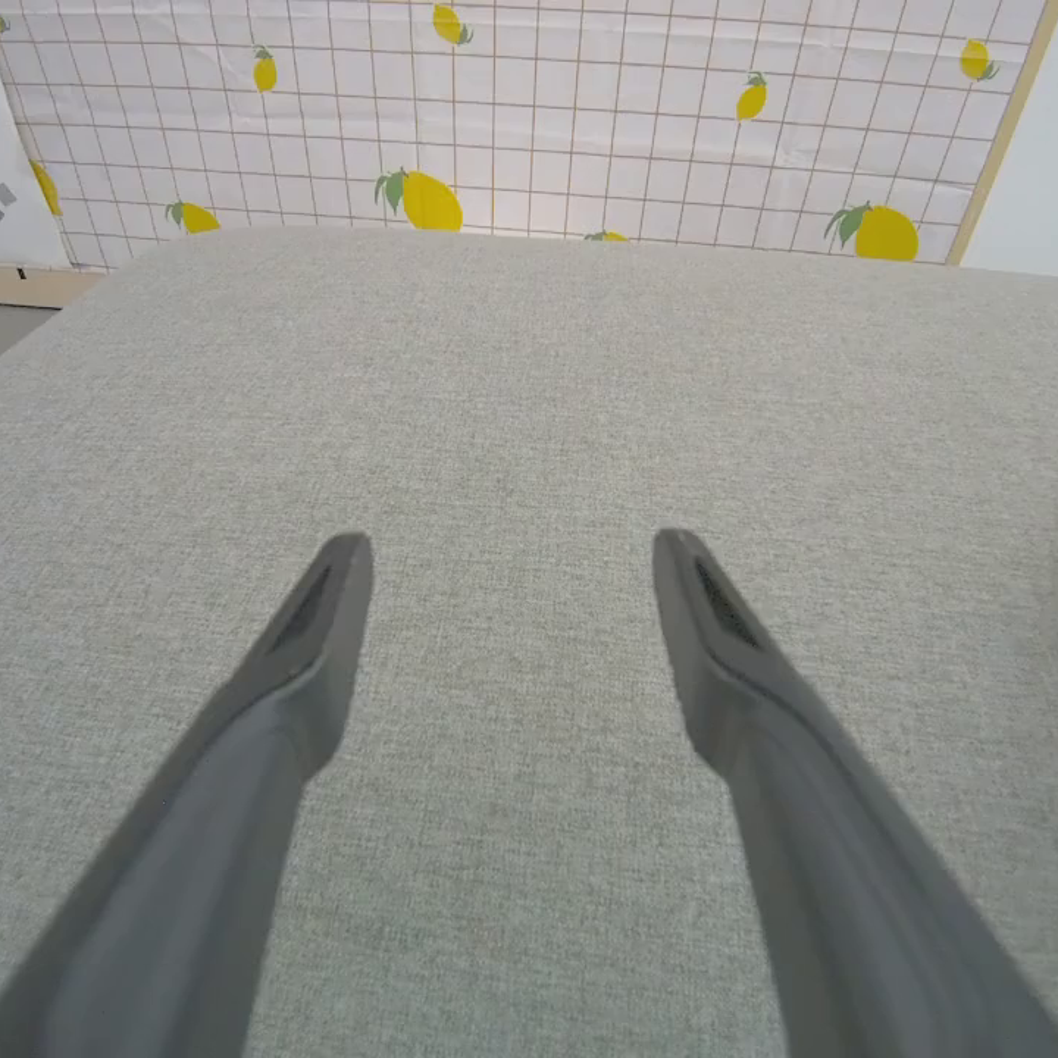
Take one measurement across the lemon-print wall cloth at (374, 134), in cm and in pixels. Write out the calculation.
Actual size ≈ 125.0 cm
Endpoints: (22, 134), (997, 134)
Size in pixels = 997 - 22 = 975 px
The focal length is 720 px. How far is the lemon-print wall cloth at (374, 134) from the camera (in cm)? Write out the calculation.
Depth = focal length × actual size / size in pixels = 720 × 125.0 / 975 = 92.3 cm
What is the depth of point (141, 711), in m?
0.205
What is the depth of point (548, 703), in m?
0.204
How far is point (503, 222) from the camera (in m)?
0.964
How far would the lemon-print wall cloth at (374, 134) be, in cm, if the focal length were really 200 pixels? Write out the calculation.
Depth = focal length × actual size / size in pixels = 200 × 125.0 / 975 = 25.6 cm
